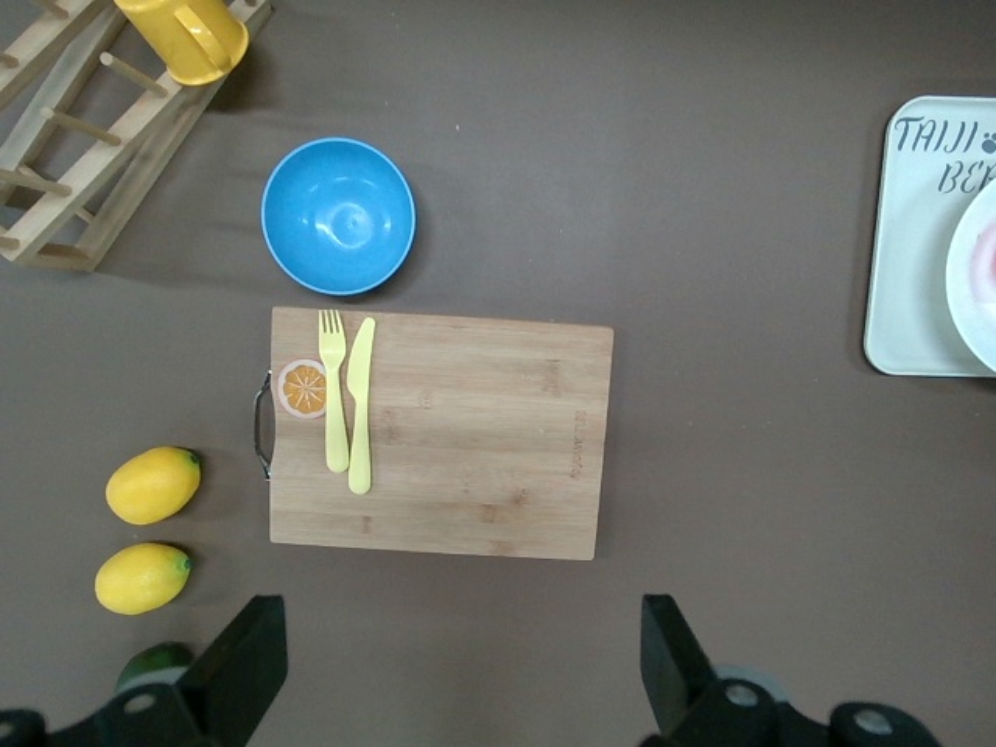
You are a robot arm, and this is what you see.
1. Grasp planning: width of the bamboo cutting board? Report lengths in mm. Use a full sentence.
The width of the bamboo cutting board is 323 mm.
2. So how far away from us is the bamboo cutting board in this picture? Report lengths in mm. Use a full sentence.
The camera sees the bamboo cutting board at a depth of 596 mm.
